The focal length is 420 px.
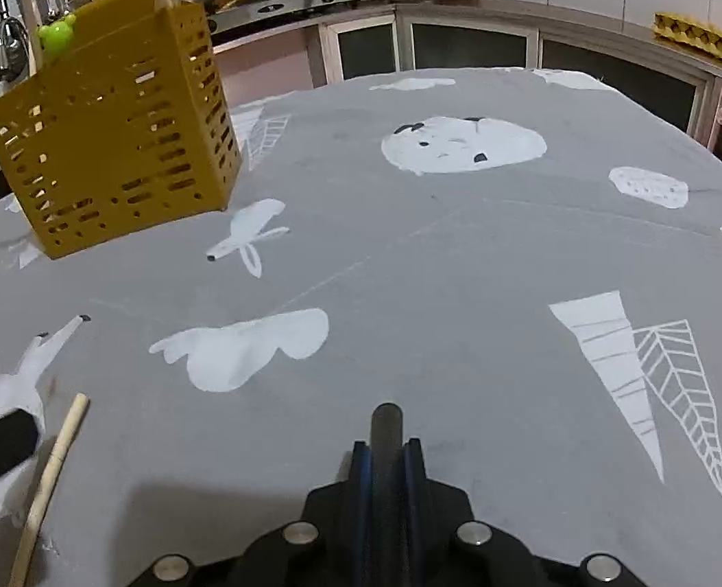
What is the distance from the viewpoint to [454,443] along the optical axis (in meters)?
0.121

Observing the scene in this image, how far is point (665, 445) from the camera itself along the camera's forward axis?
0.105 meters

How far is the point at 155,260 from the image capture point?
218mm

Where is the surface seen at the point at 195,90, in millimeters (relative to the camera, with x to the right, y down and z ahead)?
(-94, -117, 208)

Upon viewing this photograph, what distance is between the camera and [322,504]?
88 millimetres

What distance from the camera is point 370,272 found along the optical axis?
183 millimetres

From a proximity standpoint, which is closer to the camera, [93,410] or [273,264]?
[93,410]

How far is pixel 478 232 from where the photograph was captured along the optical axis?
0.641 feet

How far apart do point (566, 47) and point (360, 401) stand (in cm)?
119.6

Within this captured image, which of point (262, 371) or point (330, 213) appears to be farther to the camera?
point (330, 213)

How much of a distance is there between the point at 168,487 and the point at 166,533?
17mm

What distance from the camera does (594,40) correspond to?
0.820 m

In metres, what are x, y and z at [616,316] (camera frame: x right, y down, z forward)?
(0.102, 0.007, 0.147)

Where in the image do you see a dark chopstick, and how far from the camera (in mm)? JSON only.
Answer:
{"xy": [387, 434], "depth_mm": 125}

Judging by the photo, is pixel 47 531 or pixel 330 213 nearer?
pixel 47 531

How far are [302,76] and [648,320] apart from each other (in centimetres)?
134.5

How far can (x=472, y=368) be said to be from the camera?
141 mm

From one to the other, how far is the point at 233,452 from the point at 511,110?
0.320 metres
